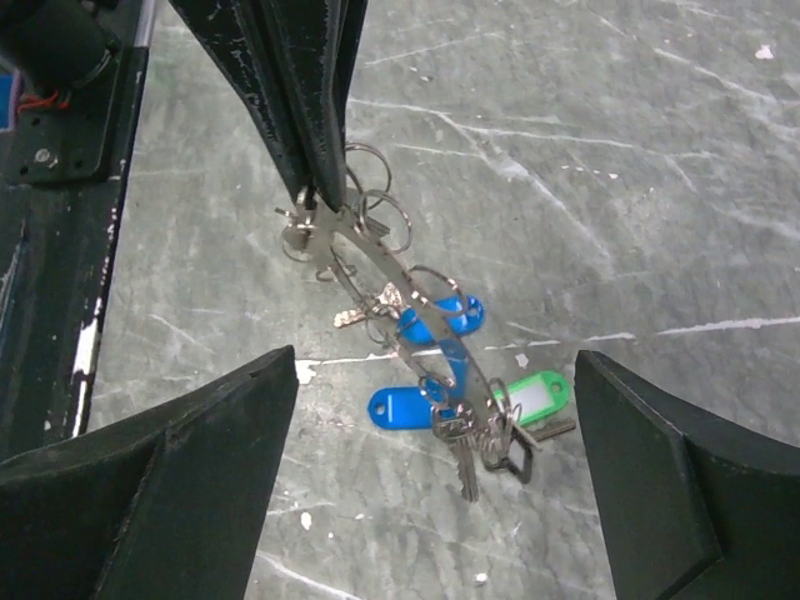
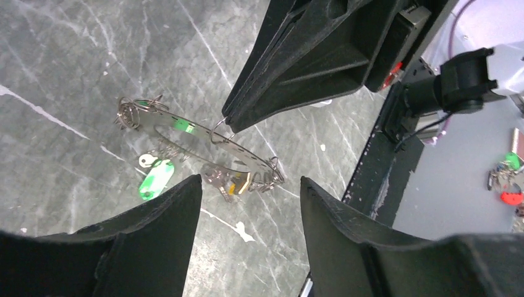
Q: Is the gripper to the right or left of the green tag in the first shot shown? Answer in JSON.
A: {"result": "left"}
